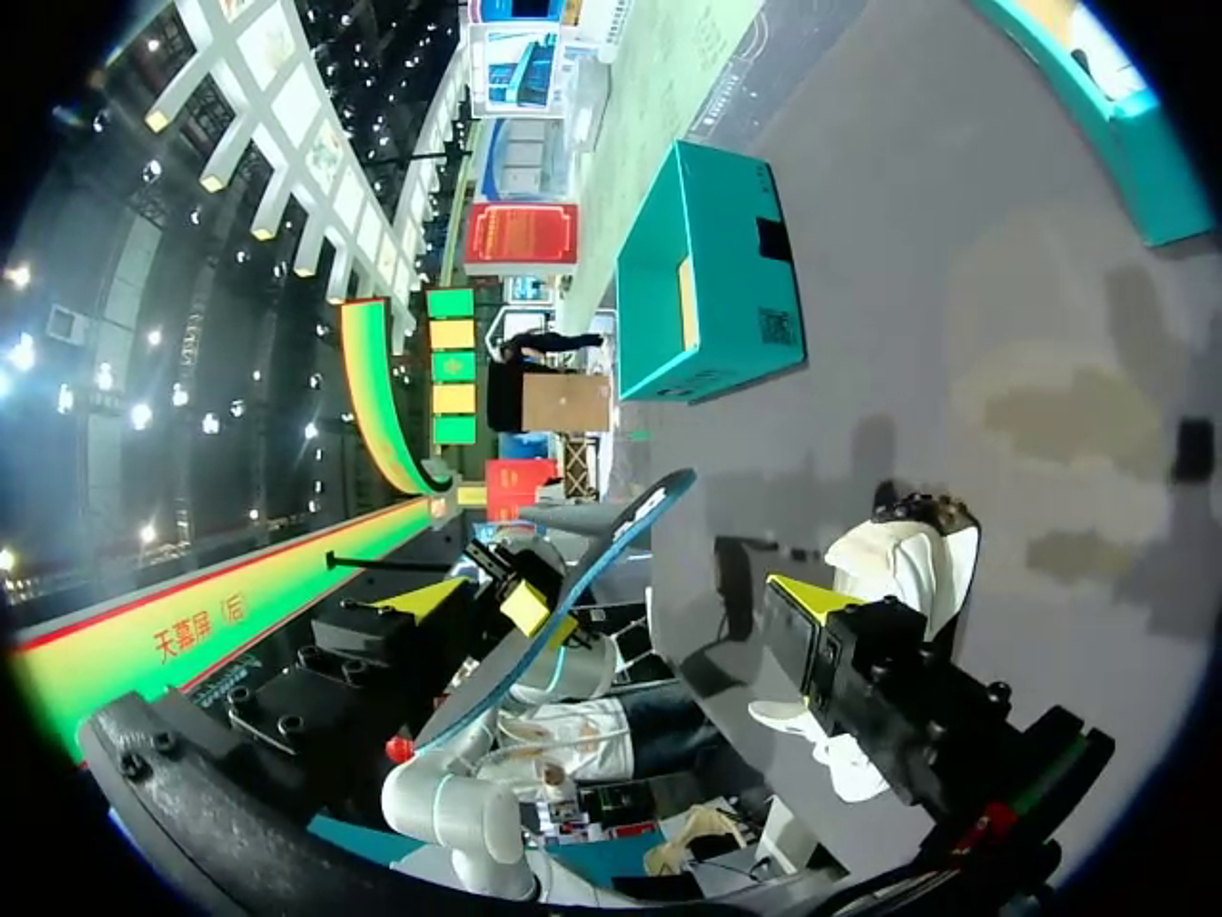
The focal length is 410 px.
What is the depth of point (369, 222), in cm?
584.3
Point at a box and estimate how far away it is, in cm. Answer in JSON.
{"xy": [562, 402], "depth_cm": 517.8}
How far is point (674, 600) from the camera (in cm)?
87.0
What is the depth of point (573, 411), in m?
5.209
